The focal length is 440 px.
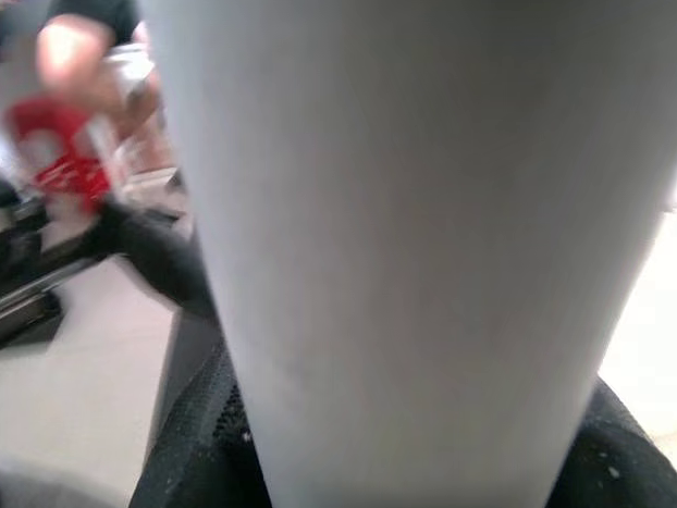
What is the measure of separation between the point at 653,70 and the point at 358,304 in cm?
3.1

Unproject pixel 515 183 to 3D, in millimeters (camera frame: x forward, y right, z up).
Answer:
(36, 15, 6)

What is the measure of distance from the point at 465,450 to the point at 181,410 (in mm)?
39

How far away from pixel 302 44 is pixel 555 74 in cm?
2.0

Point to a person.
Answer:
(71, 47)

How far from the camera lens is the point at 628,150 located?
3.8 centimetres

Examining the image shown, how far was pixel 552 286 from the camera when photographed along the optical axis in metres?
0.044

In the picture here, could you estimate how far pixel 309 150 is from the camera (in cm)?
3.9

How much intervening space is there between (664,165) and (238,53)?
1.55 inches

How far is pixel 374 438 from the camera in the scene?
2.26 inches

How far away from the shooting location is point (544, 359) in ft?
0.162

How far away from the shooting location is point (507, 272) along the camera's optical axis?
41 mm

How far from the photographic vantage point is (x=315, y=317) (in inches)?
1.85

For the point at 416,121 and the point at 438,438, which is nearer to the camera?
the point at 416,121

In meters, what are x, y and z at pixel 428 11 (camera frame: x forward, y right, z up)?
(0.031, 0.006, 0.017)

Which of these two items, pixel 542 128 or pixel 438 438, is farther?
pixel 438 438

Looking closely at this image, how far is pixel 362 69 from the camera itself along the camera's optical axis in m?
0.034
